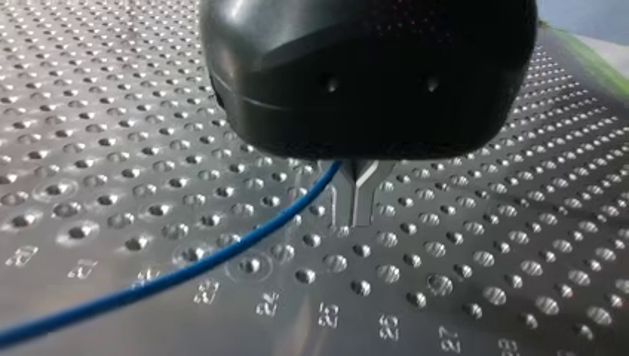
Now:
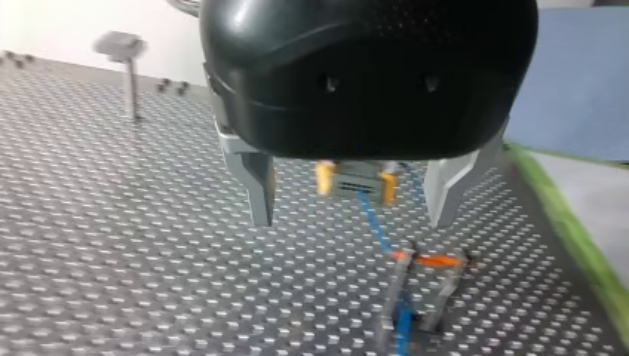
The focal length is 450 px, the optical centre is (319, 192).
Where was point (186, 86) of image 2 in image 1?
out of view
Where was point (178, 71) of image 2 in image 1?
out of view
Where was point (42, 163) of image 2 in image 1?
out of view
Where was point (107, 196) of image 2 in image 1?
out of view
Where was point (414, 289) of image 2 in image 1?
hidden
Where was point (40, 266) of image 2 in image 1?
out of view
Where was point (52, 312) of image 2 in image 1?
out of view
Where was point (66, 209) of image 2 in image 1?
out of view
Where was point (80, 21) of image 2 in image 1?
out of view
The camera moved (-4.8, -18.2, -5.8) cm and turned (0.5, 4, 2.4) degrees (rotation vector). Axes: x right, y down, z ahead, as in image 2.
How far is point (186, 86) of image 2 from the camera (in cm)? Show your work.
Same point in image 1: out of view, so can't triangulate
Depth ~ 73.6 cm
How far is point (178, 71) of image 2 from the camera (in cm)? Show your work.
Same point in image 1: out of view, so can't triangulate
Depth ~ 84.0 cm
